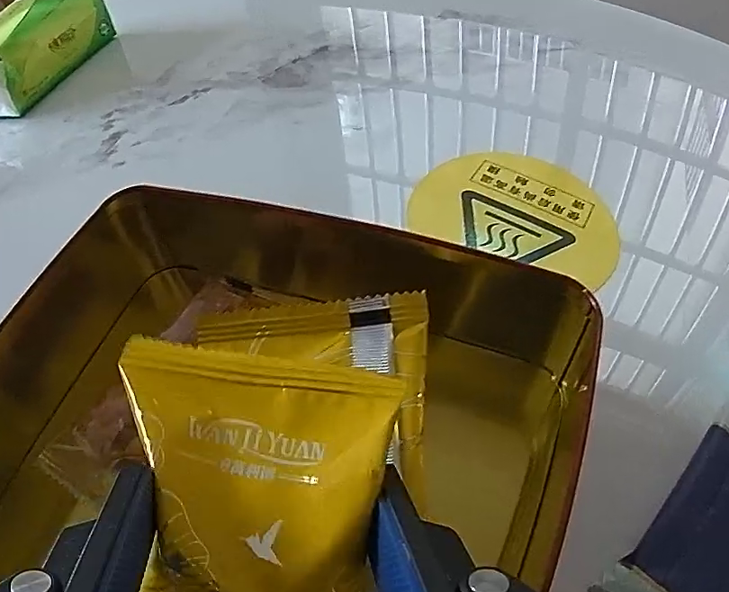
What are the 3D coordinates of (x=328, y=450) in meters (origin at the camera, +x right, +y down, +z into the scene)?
(-0.006, 0.029, 0.102)

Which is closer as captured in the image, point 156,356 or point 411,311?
point 156,356

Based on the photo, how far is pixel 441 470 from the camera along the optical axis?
0.17 m

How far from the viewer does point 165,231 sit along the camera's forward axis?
0.20 metres

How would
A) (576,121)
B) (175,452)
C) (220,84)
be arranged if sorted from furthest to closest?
1. (220,84)
2. (576,121)
3. (175,452)

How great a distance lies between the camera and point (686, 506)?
14.0cm

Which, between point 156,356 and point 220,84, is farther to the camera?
point 220,84

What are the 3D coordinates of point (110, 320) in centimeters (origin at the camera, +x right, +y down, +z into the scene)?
(-9.9, 0.9, 20.1)

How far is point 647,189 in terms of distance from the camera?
25.1 centimetres

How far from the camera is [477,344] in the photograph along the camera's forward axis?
0.600 feet

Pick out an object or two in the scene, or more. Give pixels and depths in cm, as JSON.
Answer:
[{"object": "gold metal tray", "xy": [520, 300], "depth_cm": 16.4}, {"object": "green tissue pack", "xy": [31, 54], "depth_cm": 33.8}, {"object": "flat gold packet", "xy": [386, 326], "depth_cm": 16.5}, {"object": "gold snack pouch", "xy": [269, 497], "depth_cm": 9.8}, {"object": "dark blue packet", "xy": [709, 535], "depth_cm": 13.3}, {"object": "yellow round sticker", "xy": [517, 229], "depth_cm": 23.5}]

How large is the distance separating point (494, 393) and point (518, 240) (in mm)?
77

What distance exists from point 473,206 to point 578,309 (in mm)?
103

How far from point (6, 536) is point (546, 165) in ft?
0.94

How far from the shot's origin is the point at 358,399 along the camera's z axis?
106mm

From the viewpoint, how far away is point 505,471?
0.550 feet

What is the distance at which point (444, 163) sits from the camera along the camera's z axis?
0.27 meters

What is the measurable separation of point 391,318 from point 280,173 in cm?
13.2
